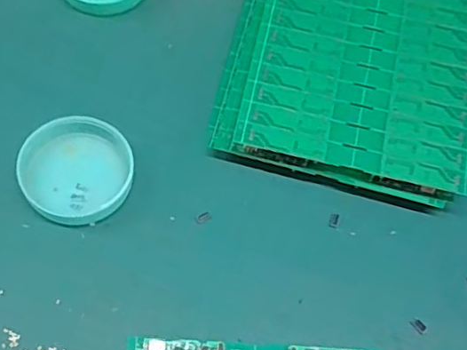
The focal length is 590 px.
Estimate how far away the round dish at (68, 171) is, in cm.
33.9
